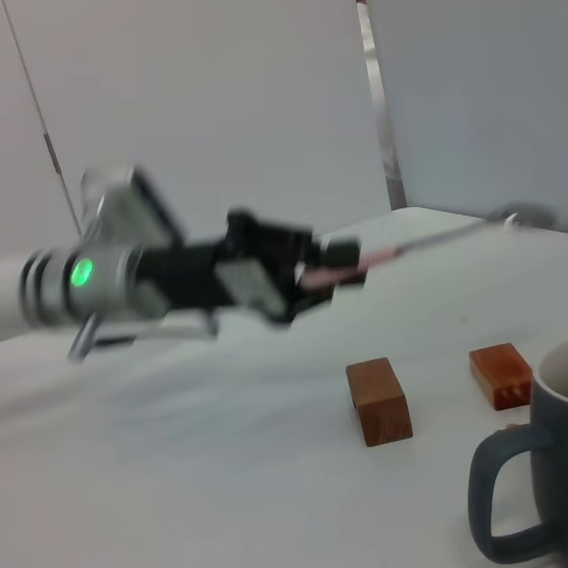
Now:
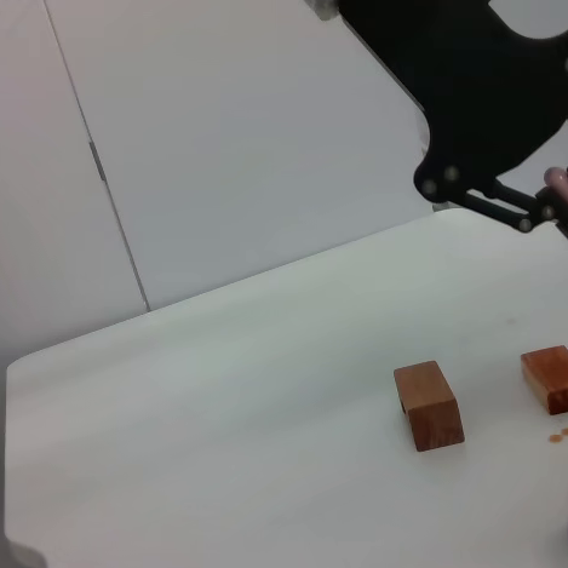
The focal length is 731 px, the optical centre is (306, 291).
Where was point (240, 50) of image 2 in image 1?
[199, 45]
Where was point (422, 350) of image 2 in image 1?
[378, 347]
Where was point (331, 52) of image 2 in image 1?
[291, 50]
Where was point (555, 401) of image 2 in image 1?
[500, 397]
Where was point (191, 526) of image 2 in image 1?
[141, 522]
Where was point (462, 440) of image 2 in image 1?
[410, 435]
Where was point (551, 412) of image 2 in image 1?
[497, 407]
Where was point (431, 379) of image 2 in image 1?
[382, 376]
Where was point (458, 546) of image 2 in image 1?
[402, 539]
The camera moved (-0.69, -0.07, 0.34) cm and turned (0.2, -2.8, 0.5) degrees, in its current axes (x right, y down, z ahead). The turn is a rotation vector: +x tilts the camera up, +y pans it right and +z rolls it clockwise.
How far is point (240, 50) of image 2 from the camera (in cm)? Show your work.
In image 1: (199, 45)
Lens distortion: small
Corrected for the turn = (199, 45) rotated by (-0.2, 2.8, -0.5) degrees = (233, 50)
Shift in x = 233 - 240 = -7 px, too small to triangulate
Depth by eye ≈ 86.5 cm
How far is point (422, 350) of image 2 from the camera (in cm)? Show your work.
In image 1: (378, 347)
Lens distortion: small
Corrected for the turn = (378, 347) rotated by (-0.2, 2.8, -0.5) degrees = (415, 349)
Shift in x = 415 - 422 = -7 px, too small to triangulate
Depth by eye ≈ 57.8 cm
